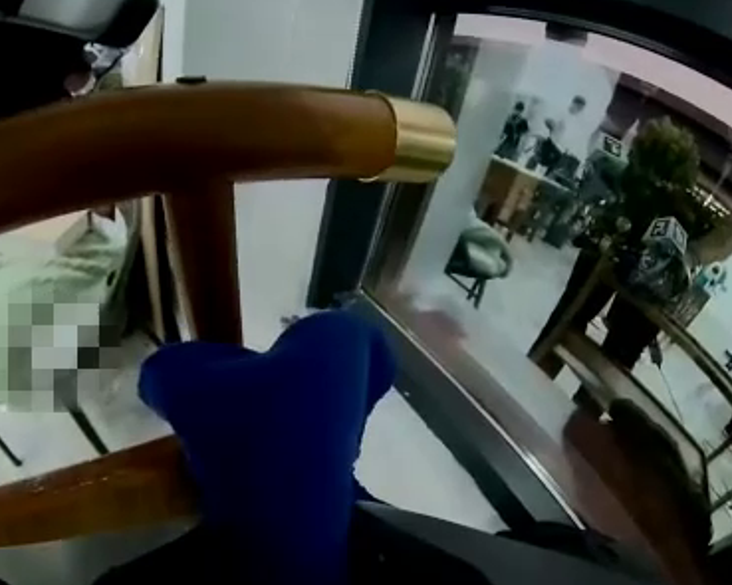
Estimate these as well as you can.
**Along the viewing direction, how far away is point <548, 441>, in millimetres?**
477 millimetres.

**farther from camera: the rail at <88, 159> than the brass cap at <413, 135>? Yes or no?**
No.

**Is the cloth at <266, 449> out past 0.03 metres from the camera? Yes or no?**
Yes.

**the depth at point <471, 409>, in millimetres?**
489 millimetres.

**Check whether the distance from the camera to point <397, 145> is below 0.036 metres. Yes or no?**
No.

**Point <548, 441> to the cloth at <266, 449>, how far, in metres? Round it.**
0.59 metres.

